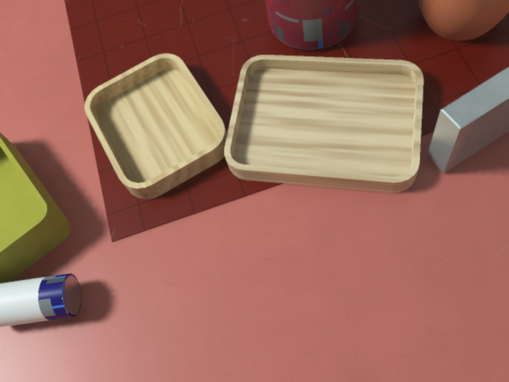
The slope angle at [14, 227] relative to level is 0 deg.
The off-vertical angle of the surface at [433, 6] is 6 deg.
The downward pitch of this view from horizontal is 64 deg.
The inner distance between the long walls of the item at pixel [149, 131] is 2.7 in.
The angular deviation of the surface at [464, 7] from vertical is 2 deg.
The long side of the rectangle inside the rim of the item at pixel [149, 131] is 3.4 in.
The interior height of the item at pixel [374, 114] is 0.4 in.
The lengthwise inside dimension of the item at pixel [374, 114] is 4.5 in.
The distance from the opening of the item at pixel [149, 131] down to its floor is 0.5 in.
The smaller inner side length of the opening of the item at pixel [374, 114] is 3.3 in.
